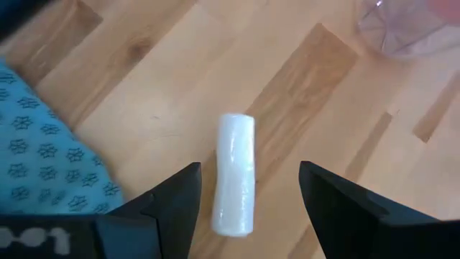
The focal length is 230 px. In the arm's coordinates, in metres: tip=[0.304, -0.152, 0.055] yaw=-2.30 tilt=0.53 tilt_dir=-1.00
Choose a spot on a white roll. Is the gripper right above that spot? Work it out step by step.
White roll: pixel (234, 175)
Spot straight below the gripper: (234, 172)
Gap right in the image ≈ 0.000 m
Gap up in the image ≈ -0.003 m
Image right, in the arm's axes = (cos(yaw), sin(yaw)) = (cos(-2.30), sin(-2.30)) = (-0.666, -0.746)
Image up, in the arm's axes = (-sin(yaw), cos(yaw)) = (0.746, -0.666)
Move = gap right · image right + gap up · image up = 0.000 · (-0.666, -0.746) + (-0.003) · (0.746, -0.666) = (-0.002, 0.002) m
New position = tip + move = (0.304, -0.152) + (-0.002, 0.002) = (0.302, -0.150) m
Distance to move = √((-0.002)² + 0.002²) = 0.003 m
Lined up (within 0.02 m)? 0.003 < 0.02, so yes
